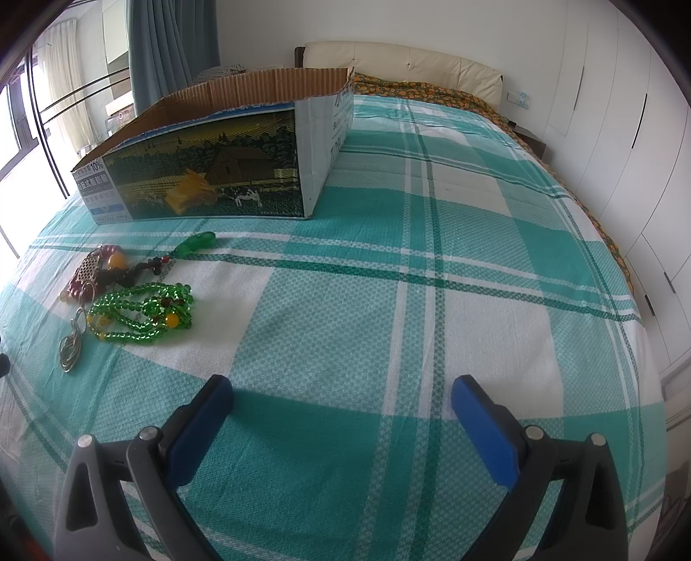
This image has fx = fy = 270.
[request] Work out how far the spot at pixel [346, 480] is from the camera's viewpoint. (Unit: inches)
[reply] Roughly 3.5 inches.
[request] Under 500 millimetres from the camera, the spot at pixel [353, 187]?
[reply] Yes.
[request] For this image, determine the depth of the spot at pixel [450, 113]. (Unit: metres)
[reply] Roughly 0.440 metres from the viewpoint.
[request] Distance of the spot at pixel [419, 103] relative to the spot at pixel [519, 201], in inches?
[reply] Looks like 17.6 inches.
